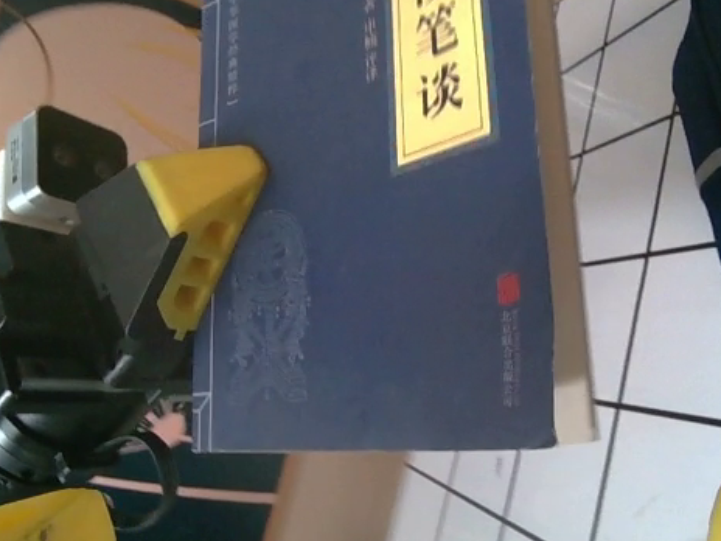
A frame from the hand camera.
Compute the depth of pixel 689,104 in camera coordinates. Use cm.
33.8
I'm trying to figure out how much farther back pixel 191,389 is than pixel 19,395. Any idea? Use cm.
3.2
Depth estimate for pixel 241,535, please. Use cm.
67.2
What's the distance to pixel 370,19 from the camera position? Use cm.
19.0
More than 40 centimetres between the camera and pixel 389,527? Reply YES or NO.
YES
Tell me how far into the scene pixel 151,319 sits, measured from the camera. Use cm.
19.7
